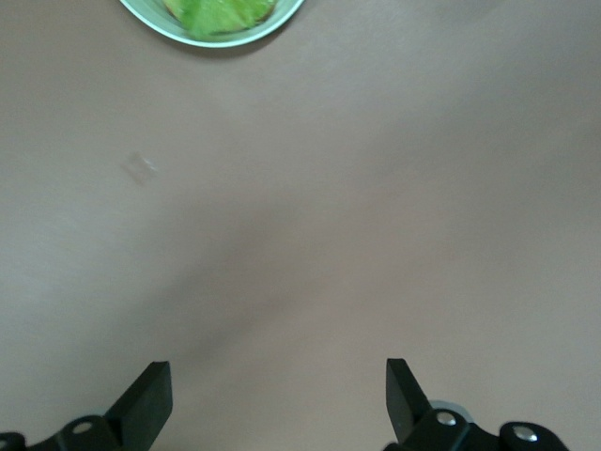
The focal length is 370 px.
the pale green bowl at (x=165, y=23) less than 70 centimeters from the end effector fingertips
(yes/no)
Yes.
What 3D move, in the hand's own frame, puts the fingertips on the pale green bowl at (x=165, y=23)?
11.2 centimeters left, 23.1 centimeters up, 17.7 centimeters forward.
